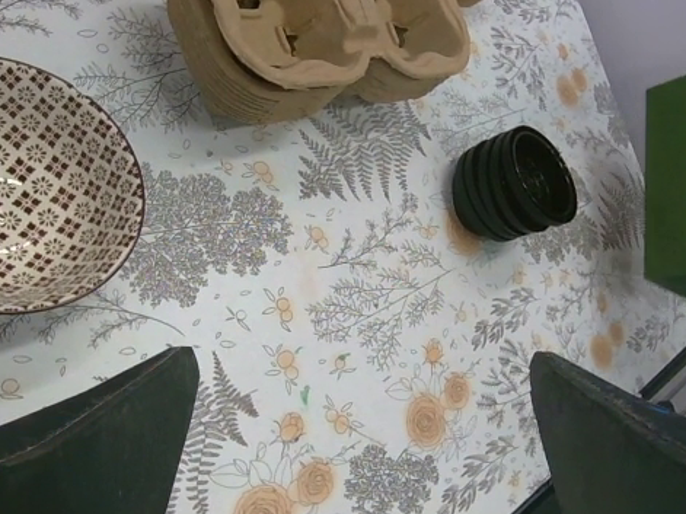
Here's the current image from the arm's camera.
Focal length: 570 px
The spot at pixel (561, 372) nearer to the lens than the spot at pixel (423, 310)? Reply YES or NO.
Answer: YES
From this vantage point, how far off is the spot at pixel (229, 16)? Reply in plain English.
Answer: Estimated at 31.0 cm.
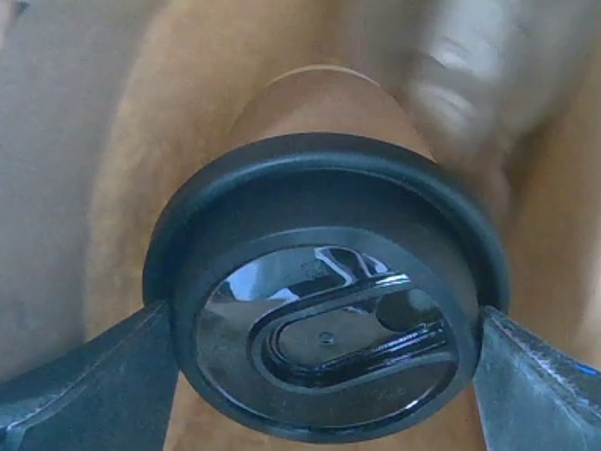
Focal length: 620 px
The spot at pixel (428, 382) nearer to the lens than the spot at pixel (265, 356)? Reply YES or NO.
Answer: NO
From this vantage point, how far off is the spot at pixel (157, 376)? Reply in plain English.
Answer: Estimated at 12.4 cm.
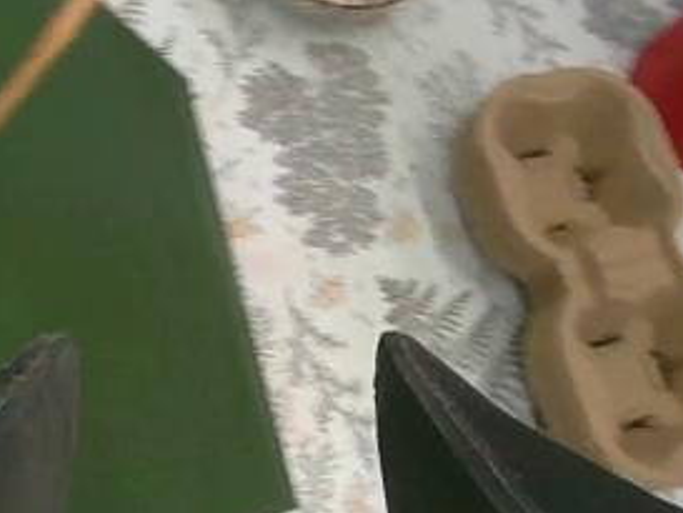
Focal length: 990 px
The spot at pixel (26, 426) nearer to the lens than the spot at pixel (509, 296)? Reply YES or NO.
Answer: YES
From this vantage point, how far off is the spot at pixel (674, 213)? Reply in plain English.
Answer: Estimated at 52.0 cm.
